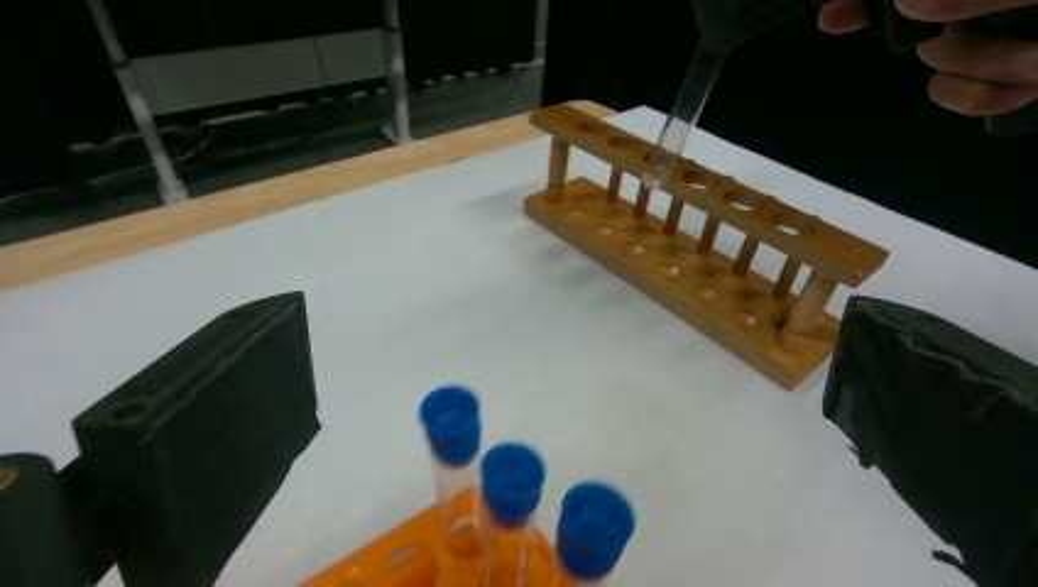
Using clock directions with 12 straight ahead, is the wooden tube rack at (772, 324) nearer 9 o'clock or 3 o'clock for someone in front of the camera facing it?
(A) 9 o'clock
(B) 3 o'clock
(A)
Should a centred tool travel away from or towards the left side of the frame to grab the wooden tube rack at (772, 324)?
(A) away from
(B) towards
(A)
